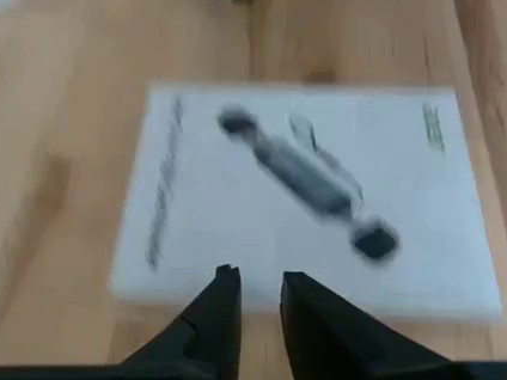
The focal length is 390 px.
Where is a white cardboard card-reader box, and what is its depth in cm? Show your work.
Position in the image: (310, 179)
Endpoints: (129, 190), (479, 205)
Size in the image = √((479 - 129)² + (205 - 190)²) = 350 px
Real size ≈ 12.9 cm
Depth = focal length × real size / size in the image = 390 × 12.9 / 350 = 14.4 cm
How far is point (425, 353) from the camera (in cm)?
6.0
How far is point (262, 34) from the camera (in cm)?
18.4
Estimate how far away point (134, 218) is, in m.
0.144
